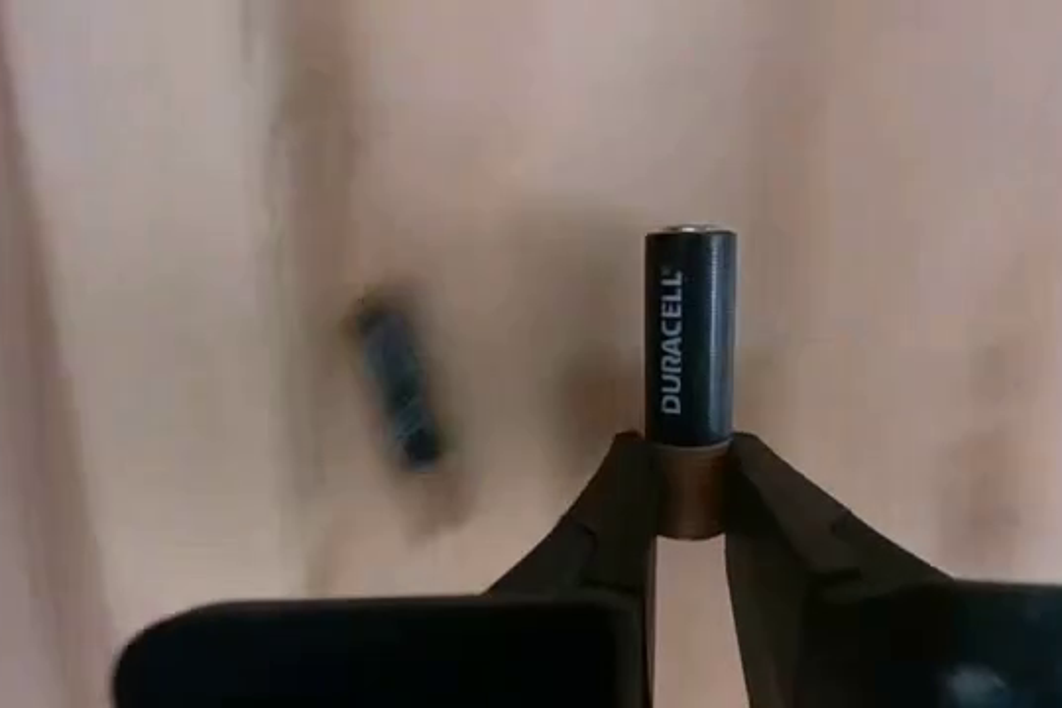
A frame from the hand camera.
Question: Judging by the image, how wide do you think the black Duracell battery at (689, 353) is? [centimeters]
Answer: roughly 1.3 centimeters

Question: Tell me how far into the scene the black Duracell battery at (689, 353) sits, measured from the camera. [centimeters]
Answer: roughly 9.5 centimeters

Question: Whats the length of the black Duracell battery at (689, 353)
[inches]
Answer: roughly 1.8 inches

